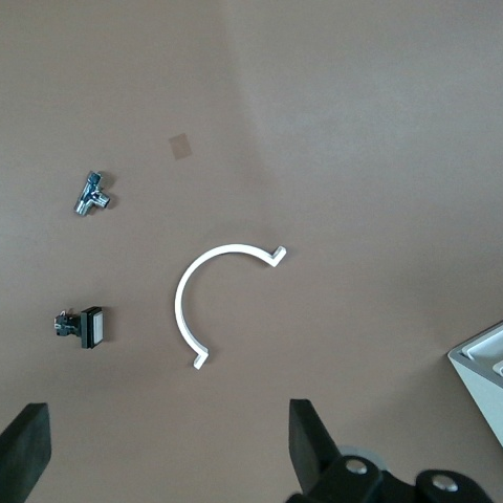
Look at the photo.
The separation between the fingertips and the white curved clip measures 387 mm.
